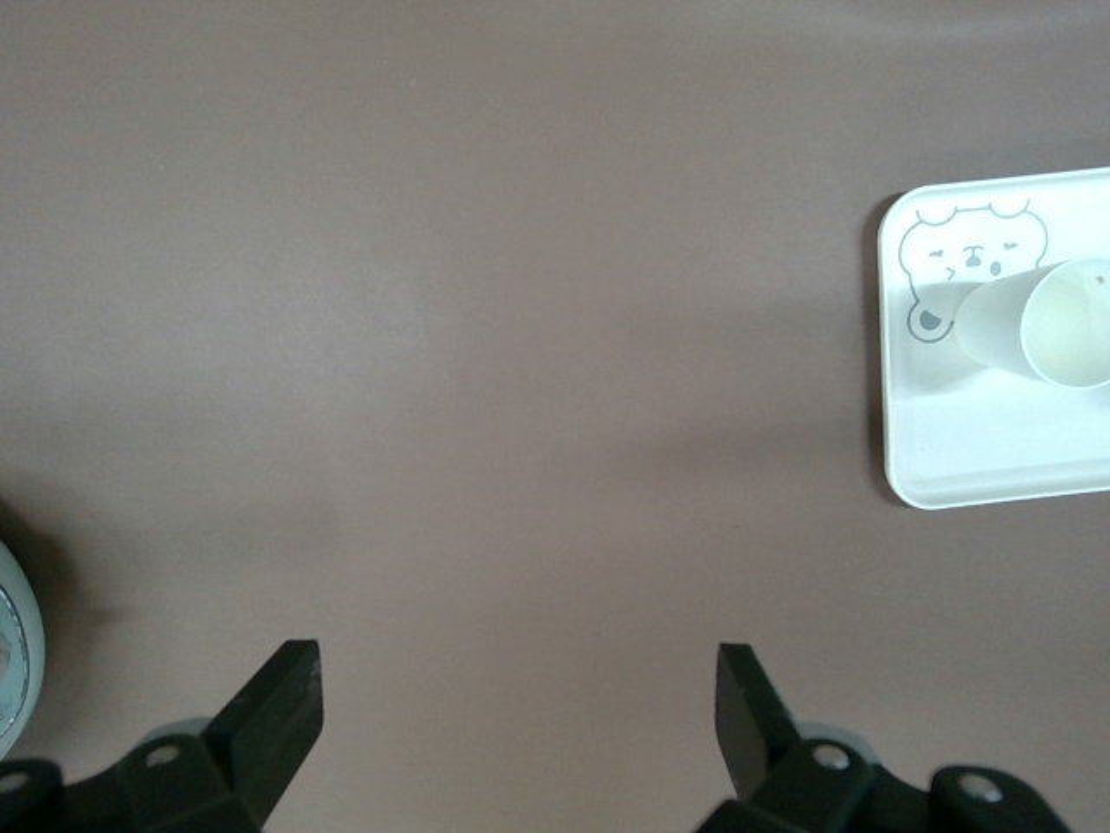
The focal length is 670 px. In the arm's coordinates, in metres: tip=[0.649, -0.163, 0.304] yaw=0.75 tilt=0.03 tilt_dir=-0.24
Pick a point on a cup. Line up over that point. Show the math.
Cup: pixel (1046, 339)
Spot straight below the gripper: (537, 461)
Error right in the picture ~ 0.337 m
Error up in the picture ~ 0.078 m
Picture right, in the arm's axes = (cos(yaw), sin(yaw)) = (cos(0.75), sin(0.75)) = (0.732, 0.682)
Picture up, in the arm's axes = (-sin(yaw), cos(yaw)) = (-0.682, 0.732)
Move = error right * picture right + error up * picture up = 0.337 * (0.732, 0.682) + 0.078 * (-0.682, 0.732) = (0.193, 0.287) m
New position = tip + move = (0.649, -0.163) + (0.193, 0.287) = (0.842, 0.124) m
Distance to move = sqrt(0.193**2 + 0.287**2) = 0.346 m
Already lined up (within 0.02 m)? 0.346 >= 0.02, so no
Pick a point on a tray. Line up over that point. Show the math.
Tray: pixel (973, 432)
Spot straight below the gripper: (537, 461)
Error right in the picture ~ 0.307 m
Error up in the picture ~ 0.013 m
Picture right, in the arm's axes = (cos(yaw), sin(yaw)) = (cos(0.75), sin(0.75)) = (0.732, 0.682)
Picture up, in the arm's axes = (-sin(yaw), cos(yaw)) = (-0.682, 0.732)
Move = error right * picture right + error up * picture up = 0.307 * (0.732, 0.682) + 0.013 * (-0.682, 0.732) = (0.216, 0.219) m
New position = tip + move = (0.649, -0.163) + (0.216, 0.219) = (0.865, 0.056) m
Distance to move = sqrt(0.216**2 + 0.219**2) = 0.308 m
Already lined up (within 0.02 m)? 0.308 >= 0.02, so no
